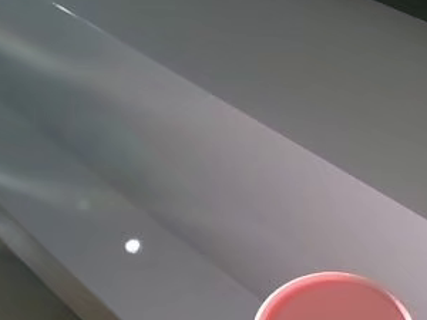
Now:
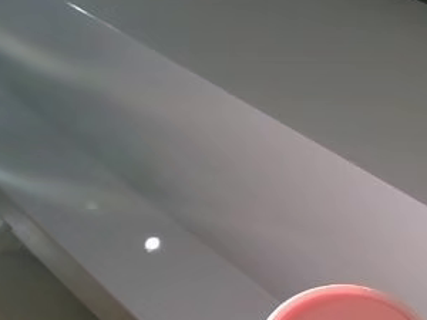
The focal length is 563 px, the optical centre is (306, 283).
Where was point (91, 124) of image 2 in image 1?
[77, 125]
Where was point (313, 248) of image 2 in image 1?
[298, 250]
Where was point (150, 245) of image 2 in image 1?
[130, 247]
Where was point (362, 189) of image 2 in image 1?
[347, 194]
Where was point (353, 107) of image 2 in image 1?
[339, 114]
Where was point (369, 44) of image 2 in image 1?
[354, 53]
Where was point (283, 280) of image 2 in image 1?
[268, 282]
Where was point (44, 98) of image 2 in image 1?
[28, 99]
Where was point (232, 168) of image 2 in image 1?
[219, 171]
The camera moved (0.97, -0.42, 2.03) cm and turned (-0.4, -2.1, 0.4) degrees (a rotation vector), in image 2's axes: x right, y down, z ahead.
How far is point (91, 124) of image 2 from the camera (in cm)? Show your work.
In image 1: (77, 125)
Lens distortion: small
Without the rotation = (77, 125) rotated by (0.4, 2.1, -0.4) degrees = (99, 125)
Shift in x = 99 − 91 = 8 px, too small to triangulate
Estimated depth ≈ 135.5 cm
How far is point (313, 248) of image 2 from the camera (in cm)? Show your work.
In image 1: (298, 250)
Lens distortion: small
Without the rotation = (298, 250) rotated by (0.4, 2.1, -0.4) degrees = (318, 246)
Shift in x = 318 − 313 = 5 px, too small to triangulate
Estimated depth ≈ 93.9 cm
